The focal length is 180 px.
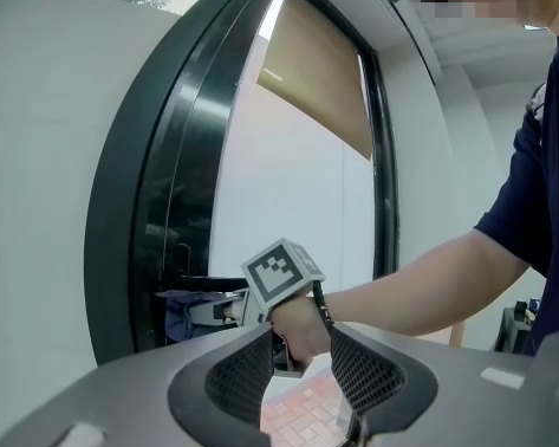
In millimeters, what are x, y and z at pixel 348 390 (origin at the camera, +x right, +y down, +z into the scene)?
(41, 105, 79)

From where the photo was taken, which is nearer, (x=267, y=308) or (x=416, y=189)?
(x=267, y=308)

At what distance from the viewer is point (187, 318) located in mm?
222

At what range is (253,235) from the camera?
383mm

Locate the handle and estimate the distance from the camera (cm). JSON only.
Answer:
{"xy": [203, 286], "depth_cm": 24.4}

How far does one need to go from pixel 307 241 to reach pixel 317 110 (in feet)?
1.40

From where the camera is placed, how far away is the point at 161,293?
0.23 meters

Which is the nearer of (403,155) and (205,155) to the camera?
(205,155)

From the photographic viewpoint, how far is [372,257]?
2.309 feet

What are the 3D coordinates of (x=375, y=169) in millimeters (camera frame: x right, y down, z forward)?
(448, -265, 767)

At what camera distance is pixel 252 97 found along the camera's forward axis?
403 millimetres

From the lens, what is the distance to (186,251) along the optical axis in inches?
10.98

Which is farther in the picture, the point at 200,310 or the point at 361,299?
the point at 200,310

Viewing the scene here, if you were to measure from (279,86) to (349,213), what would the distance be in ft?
1.51

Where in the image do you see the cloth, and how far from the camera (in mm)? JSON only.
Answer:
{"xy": [181, 315], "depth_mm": 224}

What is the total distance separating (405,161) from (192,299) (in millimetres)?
1016

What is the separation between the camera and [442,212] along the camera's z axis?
0.62 metres

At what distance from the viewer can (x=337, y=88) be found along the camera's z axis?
1.991 feet

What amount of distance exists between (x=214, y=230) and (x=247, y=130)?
23.8cm
